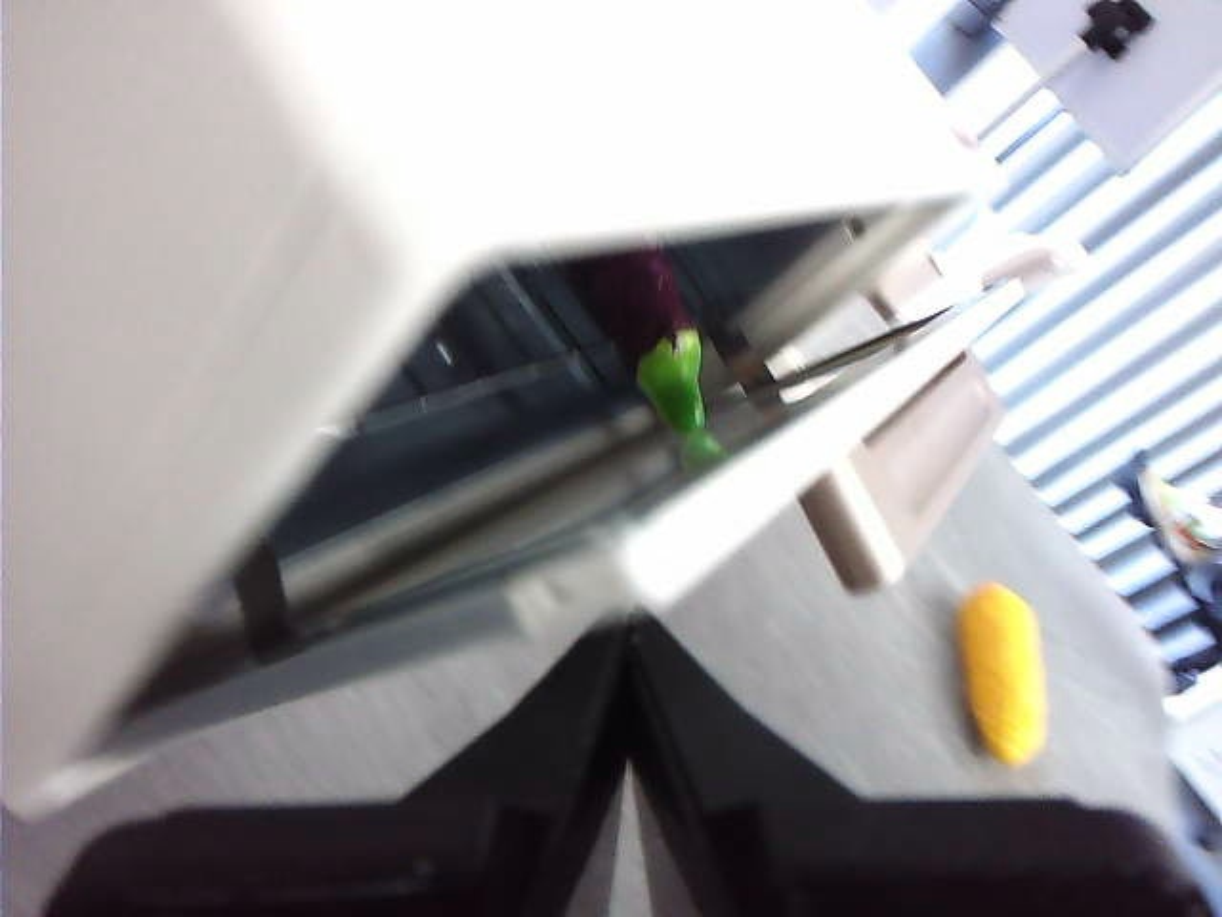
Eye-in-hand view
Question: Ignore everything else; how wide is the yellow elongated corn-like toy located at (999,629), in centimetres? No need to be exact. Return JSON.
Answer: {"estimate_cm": 5}

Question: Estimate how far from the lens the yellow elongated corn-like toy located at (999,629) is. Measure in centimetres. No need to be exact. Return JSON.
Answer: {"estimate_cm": 55}

